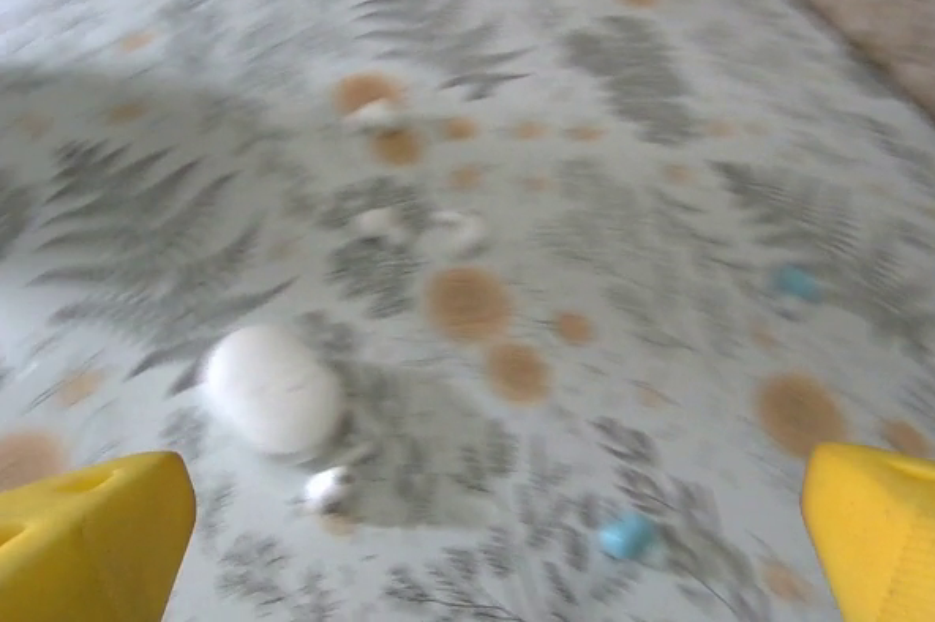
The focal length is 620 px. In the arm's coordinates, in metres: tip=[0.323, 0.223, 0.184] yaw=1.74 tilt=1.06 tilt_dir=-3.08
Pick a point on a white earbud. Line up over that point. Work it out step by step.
White earbud: pixel (324, 490)
Spot straight below the gripper: (407, 596)
Gap right in the image: about -0.035 m
Gap up in the image: about 0.034 m
Image right, in the arm's axes = (cos(yaw), sin(yaw)) = (cos(1.74), sin(1.74)) = (-0.168, 0.986)
Image up, in the arm's axes = (-sin(yaw), cos(yaw)) = (-0.986, -0.168)
Move = gap right * image right + gap up * image up = -0.035 * (-0.168, 0.986) + 0.034 * (-0.986, -0.168) = (-0.028, -0.040) m
Goal = tip + move = (0.323, 0.223) + (-0.028, -0.040) = (0.295, 0.183) m
Distance to move = sqrt((-0.028)^2 + (-0.040)^2) = 0.049 m
Already lined up (within 0.02 m)? 0.049 >= 0.02, so no
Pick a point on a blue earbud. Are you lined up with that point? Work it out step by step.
Blue earbud: pixel (624, 537)
Spot straight below the gripper: (407, 596)
Gap right in the image: about 0.084 m
Gap up in the image: about 0.019 m
Image right, in the arm's axes = (cos(yaw), sin(yaw)) = (cos(1.74), sin(1.74)) = (-0.168, 0.986)
Image up, in the arm's axes = (-sin(yaw), cos(yaw)) = (-0.986, -0.168)
Move = gap right * image right + gap up * image up = 0.084 * (-0.168, 0.986) + 0.019 * (-0.986, -0.168) = (-0.033, 0.080) m
Goal = tip + move = (0.323, 0.223) + (-0.033, 0.080) = (0.290, 0.303) m
Distance to move = sqrt((-0.033)^2 + 0.080^2) = 0.087 m
Lined up (within 0.02 m)? 0.087 >= 0.02, so no
